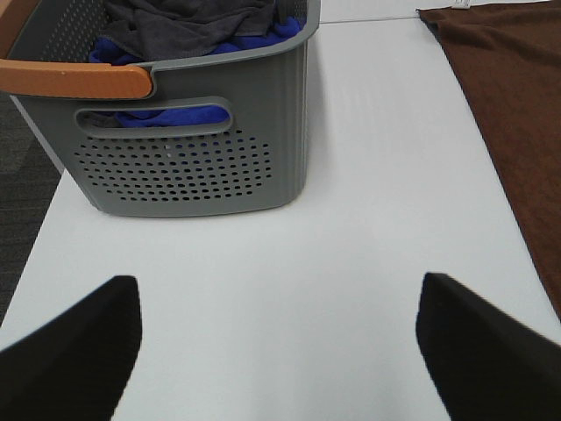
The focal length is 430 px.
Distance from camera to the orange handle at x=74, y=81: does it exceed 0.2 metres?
Yep
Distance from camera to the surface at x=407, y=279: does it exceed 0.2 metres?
Yep
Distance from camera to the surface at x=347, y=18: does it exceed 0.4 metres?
Yep
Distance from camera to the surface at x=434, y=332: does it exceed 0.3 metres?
Nope
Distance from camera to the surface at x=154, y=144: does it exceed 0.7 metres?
Nope
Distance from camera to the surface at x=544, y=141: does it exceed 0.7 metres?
Nope
